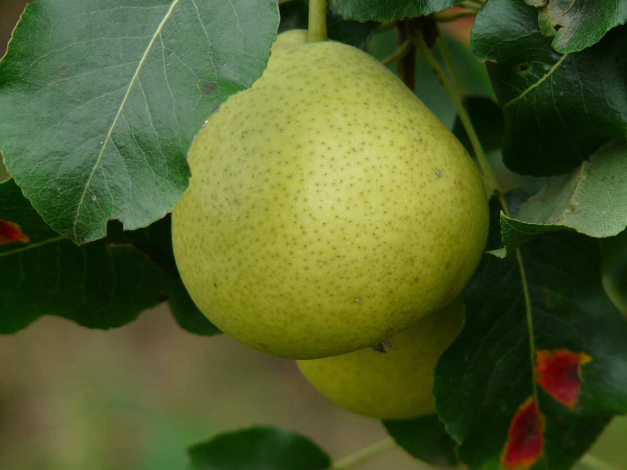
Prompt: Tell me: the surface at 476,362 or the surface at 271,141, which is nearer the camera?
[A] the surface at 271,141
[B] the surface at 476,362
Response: A

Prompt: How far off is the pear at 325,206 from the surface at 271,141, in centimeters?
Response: 1.9 centimetres

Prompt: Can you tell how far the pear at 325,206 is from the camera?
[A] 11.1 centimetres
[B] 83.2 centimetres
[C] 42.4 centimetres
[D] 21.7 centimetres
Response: D

